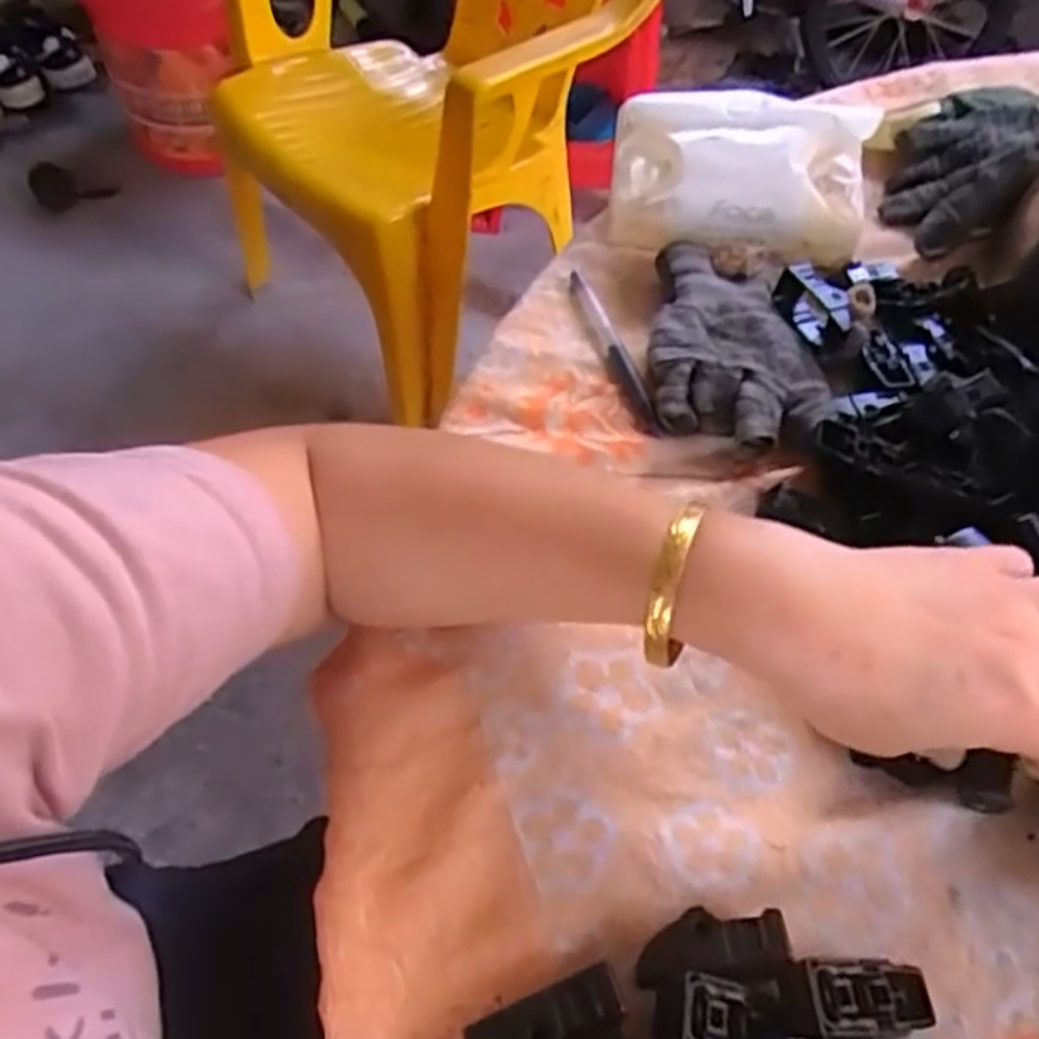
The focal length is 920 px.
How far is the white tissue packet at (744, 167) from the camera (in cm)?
54.1
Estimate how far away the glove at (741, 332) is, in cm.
47.9
